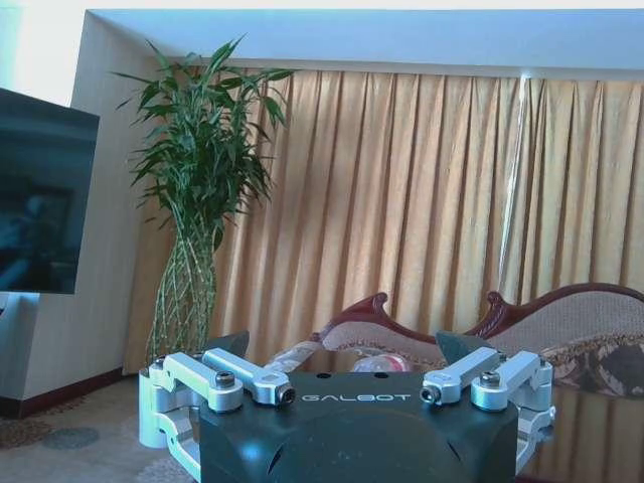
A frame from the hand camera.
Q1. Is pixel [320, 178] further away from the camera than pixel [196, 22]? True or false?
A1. true

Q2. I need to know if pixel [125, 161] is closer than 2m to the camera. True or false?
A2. false

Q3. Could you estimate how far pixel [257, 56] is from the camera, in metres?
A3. 2.56

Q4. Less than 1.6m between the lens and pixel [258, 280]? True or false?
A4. false

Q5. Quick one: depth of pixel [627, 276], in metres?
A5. 2.35

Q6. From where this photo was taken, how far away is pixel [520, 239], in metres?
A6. 2.44

